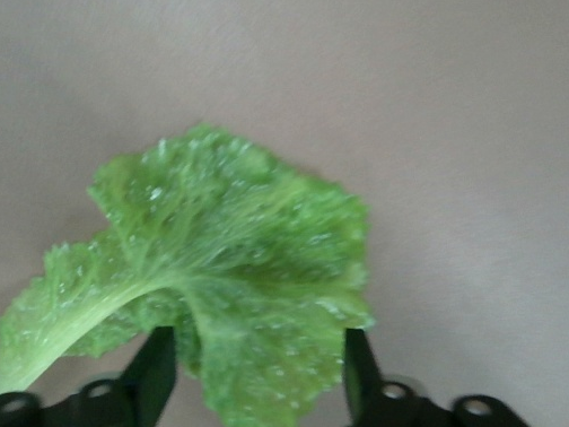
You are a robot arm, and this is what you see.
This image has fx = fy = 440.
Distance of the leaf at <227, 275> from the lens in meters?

That's 0.184 m.

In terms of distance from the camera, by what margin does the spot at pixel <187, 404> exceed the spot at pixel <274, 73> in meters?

I'd say 0.031 m.

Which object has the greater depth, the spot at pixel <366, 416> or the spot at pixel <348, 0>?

The spot at pixel <348, 0> is the more distant one.

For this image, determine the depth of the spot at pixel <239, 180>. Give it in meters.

Depth: 0.186 m.

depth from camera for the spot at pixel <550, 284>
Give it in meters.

Approximately 0.207 m.

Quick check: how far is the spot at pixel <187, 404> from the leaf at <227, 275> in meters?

approx 0.077 m

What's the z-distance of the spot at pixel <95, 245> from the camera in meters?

0.191 m or so.

